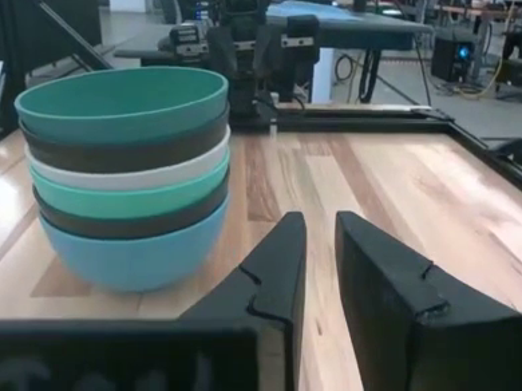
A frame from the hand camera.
estimated depth of the blue bowl located at (129, 265) = 11.8 in
the teal bowl located at (170, 109) distance along gripper axis = 6.4 in
the blue bowl located at (129, 265) up/down from approach axis (gripper frame) = down: 4.8 in
lateral correction for the teal bowl located at (170, 109) = left
required lateral move for the blue bowl located at (129, 265) = left
